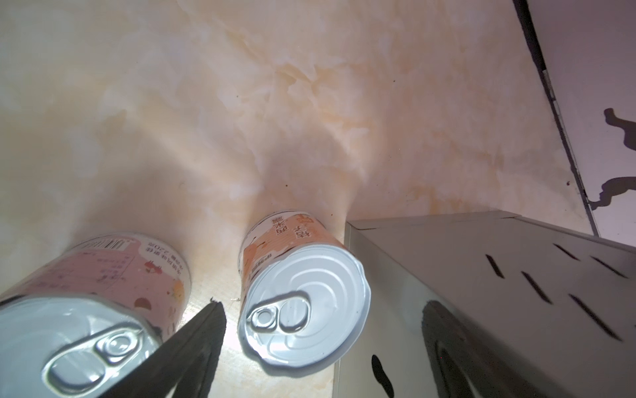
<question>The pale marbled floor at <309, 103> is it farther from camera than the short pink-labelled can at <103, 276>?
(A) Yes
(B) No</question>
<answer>A</answer>
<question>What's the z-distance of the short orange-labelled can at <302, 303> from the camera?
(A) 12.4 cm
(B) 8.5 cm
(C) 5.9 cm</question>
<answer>A</answer>
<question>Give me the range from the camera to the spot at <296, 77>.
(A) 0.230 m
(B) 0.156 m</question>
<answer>B</answer>
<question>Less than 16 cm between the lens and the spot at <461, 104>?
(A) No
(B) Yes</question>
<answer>A</answer>
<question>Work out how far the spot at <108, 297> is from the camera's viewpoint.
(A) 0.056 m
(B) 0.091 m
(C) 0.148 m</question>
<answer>B</answer>
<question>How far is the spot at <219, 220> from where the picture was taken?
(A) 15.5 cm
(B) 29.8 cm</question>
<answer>A</answer>
